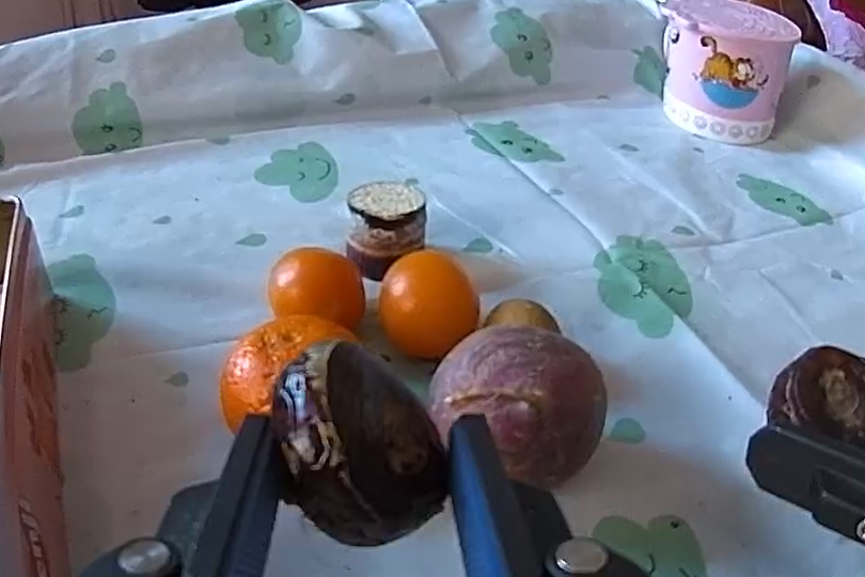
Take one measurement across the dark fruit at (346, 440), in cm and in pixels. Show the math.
Actual size ~ 3.7 cm
Opposite edges: (293, 360), (407, 532)
Apparent size = sqrt((407 - 293)**2 + (532 - 360)**2) = 206 px
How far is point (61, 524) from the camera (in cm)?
16.3
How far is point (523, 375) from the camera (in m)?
0.155
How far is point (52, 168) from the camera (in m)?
0.351
